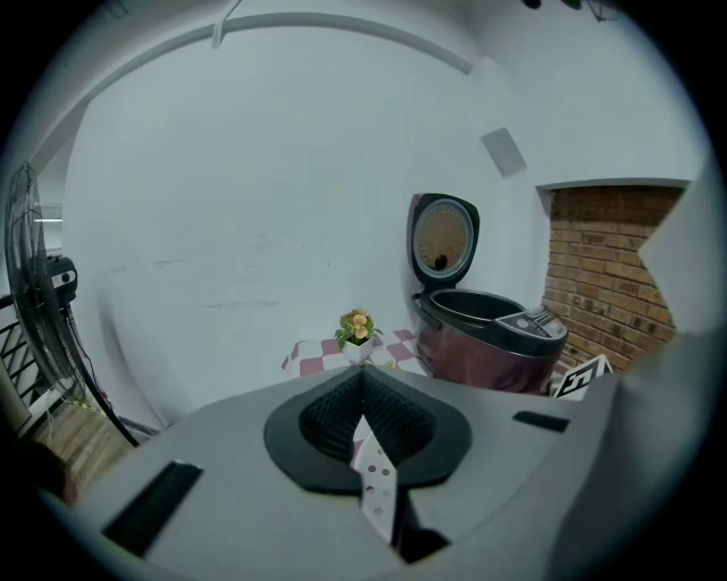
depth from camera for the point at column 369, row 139 Roughly 46 centimetres.
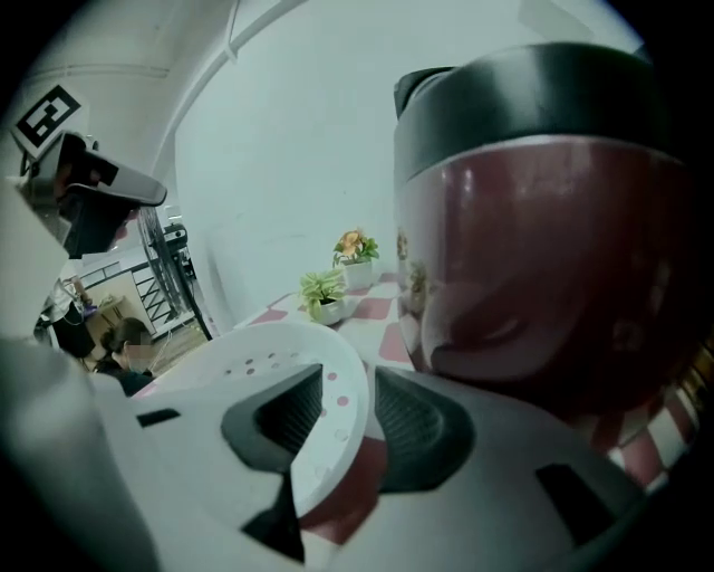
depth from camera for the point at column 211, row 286 Roughly 109 centimetres.
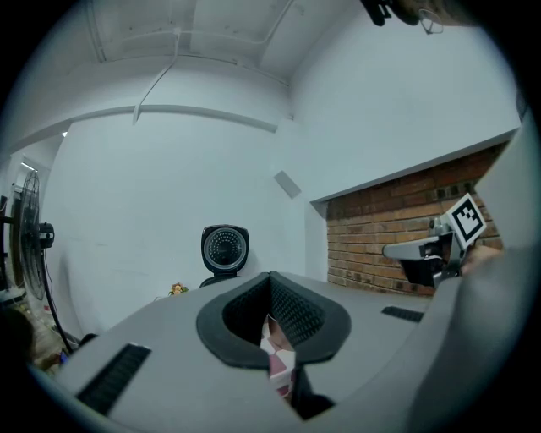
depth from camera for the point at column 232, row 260 Roughly 68 centimetres.
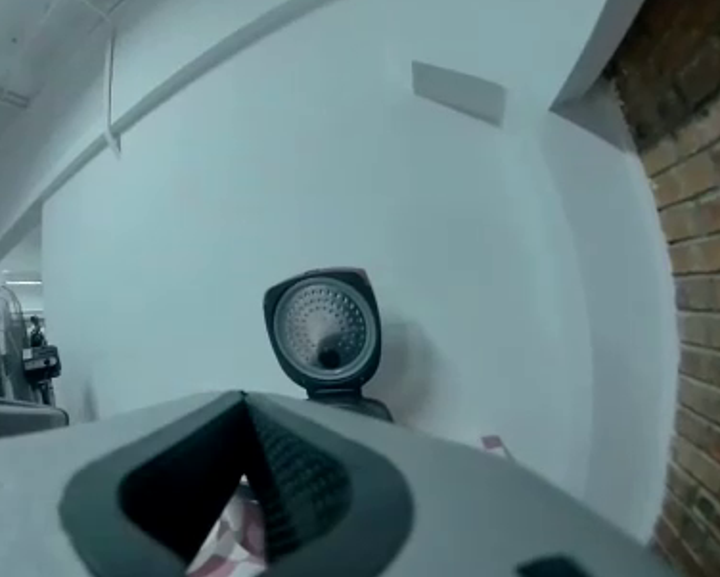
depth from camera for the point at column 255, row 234 Roughly 81 centimetres.
